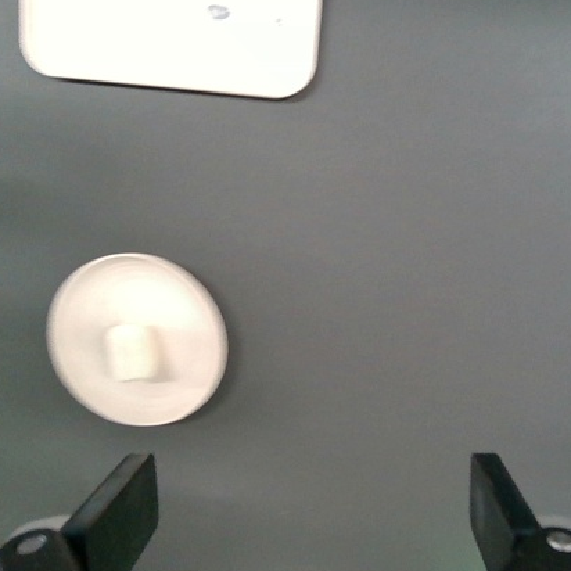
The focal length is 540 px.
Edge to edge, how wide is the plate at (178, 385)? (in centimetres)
About 20.8 cm.
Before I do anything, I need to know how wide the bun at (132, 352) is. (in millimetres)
It measures about 55 mm.
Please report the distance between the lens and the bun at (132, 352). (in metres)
Looks like 0.585 m.
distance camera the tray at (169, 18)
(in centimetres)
The tray at (169, 18) sits about 54.5 cm away.
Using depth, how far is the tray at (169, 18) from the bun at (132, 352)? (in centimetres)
The distance is about 35.3 cm.
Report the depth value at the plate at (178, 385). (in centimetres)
It's about 60.9 cm away.
